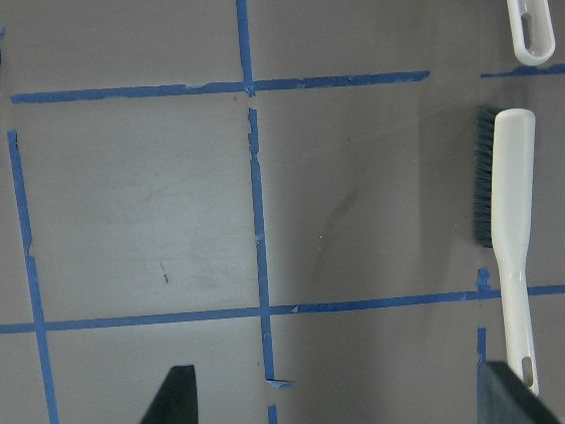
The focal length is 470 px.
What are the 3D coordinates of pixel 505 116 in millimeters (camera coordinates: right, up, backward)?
(208, 90, -428)

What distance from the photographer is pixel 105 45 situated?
461 millimetres

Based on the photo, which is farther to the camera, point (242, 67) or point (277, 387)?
point (277, 387)

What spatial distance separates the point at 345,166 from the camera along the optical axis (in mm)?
483

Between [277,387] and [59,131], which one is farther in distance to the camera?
[277,387]

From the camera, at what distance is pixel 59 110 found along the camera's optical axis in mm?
470

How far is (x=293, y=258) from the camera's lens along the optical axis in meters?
0.50

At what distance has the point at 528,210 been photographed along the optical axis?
0.44 meters

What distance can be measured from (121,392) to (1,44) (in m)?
0.38

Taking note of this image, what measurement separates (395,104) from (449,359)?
0.948 ft

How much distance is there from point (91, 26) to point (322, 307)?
1.212 ft

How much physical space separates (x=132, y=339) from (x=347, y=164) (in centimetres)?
29.8

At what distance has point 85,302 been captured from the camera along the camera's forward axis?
1.653 ft

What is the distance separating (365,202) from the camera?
1.607ft

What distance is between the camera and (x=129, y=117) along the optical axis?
0.47 m

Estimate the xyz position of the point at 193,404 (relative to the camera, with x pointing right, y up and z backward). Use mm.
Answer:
(-27, -58, -142)

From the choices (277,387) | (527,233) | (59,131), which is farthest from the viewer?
(277,387)

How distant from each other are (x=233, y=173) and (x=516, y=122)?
27.8 cm

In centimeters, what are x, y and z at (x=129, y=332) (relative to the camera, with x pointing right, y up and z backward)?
(-16.5, -13.0, -51.0)

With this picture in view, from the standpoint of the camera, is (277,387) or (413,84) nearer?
(413,84)

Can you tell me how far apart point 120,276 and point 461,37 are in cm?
43.0

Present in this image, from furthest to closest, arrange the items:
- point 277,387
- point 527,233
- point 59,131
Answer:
point 277,387 > point 59,131 > point 527,233

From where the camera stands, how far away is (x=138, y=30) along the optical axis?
45.9 cm
